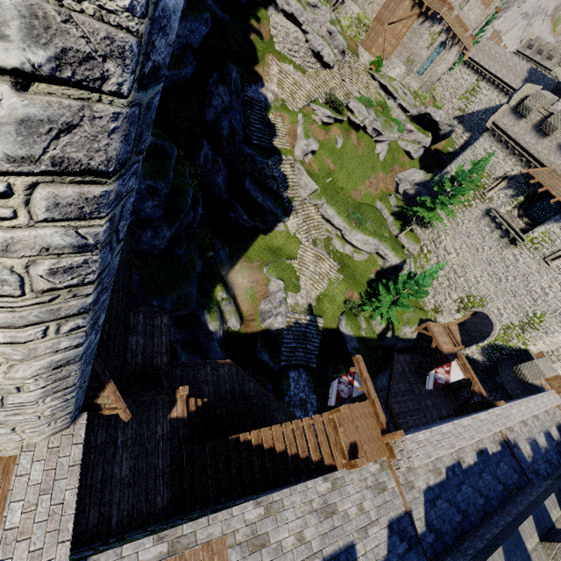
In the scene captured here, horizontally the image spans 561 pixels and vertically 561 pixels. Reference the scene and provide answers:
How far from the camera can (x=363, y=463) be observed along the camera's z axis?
30.7 ft

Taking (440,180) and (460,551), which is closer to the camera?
(460,551)

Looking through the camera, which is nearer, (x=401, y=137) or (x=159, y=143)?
(x=159, y=143)

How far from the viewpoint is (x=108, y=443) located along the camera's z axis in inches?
349

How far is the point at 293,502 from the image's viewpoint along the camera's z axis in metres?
8.11

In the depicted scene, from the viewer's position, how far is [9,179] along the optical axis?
1.28 m

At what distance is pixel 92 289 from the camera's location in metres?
2.30

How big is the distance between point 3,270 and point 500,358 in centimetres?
3217

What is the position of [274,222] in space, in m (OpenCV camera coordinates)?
(-0.52, -5.34, 25.69)

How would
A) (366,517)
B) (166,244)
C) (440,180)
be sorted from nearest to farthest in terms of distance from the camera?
(366,517) → (166,244) → (440,180)

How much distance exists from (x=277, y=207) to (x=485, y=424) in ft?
66.2

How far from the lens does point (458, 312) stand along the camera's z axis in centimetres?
2791

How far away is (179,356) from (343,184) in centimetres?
2366

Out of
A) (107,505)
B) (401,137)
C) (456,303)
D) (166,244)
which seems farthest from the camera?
(401,137)

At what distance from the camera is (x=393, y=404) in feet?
70.0

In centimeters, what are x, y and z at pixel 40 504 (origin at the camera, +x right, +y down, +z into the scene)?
(-423, 395, 495)

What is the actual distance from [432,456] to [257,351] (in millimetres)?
13377

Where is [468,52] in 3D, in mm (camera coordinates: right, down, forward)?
(22539, -27373, 33625)

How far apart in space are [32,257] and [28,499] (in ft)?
19.2

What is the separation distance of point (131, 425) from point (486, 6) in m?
49.0

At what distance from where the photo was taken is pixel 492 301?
25844mm

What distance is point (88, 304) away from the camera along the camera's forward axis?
2436mm

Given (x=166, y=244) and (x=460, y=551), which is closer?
(x=460, y=551)
